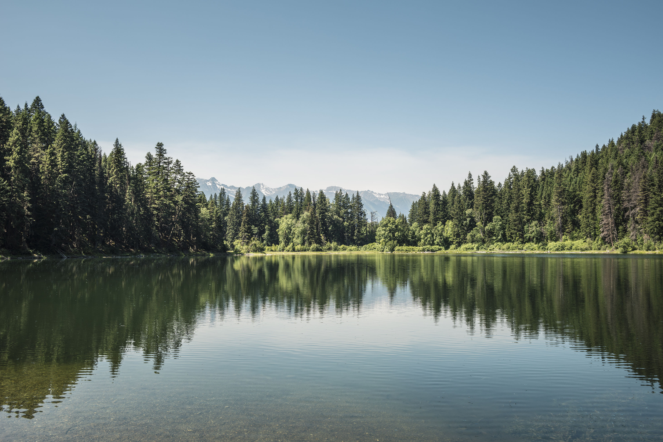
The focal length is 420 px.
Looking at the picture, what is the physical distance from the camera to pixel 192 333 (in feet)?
64.8

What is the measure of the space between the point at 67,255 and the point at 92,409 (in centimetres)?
7821

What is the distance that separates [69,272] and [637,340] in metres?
51.9

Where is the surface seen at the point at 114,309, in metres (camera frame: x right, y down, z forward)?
(-13.18, 5.35, 25.50)

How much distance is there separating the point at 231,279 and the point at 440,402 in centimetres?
3734

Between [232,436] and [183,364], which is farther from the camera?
[183,364]

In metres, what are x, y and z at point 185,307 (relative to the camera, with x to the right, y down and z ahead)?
(-9.45, 5.58, 27.25)

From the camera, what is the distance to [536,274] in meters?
48.2

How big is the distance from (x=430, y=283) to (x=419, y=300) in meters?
11.5

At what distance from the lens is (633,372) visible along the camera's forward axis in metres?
14.0

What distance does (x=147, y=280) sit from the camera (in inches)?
1665

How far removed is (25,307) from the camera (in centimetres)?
2512

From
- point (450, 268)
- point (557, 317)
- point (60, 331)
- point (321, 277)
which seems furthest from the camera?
point (450, 268)

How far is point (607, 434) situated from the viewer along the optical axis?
9320mm

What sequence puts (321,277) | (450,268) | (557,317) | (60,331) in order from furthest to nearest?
1. (450,268)
2. (321,277)
3. (557,317)
4. (60,331)

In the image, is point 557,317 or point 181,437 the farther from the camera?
point 557,317

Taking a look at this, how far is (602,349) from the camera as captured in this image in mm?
16859

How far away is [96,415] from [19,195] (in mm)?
70322

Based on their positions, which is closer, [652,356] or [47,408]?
[47,408]

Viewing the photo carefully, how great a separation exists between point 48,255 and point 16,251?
5.57 m

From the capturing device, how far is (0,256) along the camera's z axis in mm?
63812

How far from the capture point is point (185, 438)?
8930 millimetres

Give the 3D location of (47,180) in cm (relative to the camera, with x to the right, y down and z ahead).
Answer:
(-4896, -702, 7262)
